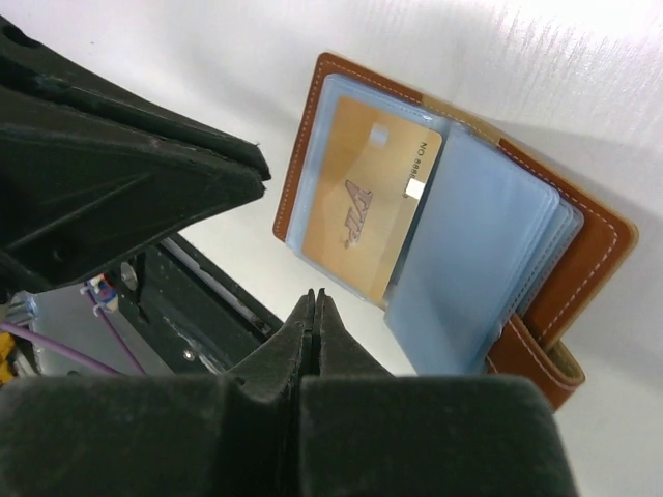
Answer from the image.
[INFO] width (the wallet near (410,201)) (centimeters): 9.8
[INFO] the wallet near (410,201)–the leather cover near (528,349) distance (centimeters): 7.8
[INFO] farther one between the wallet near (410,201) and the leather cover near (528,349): wallet
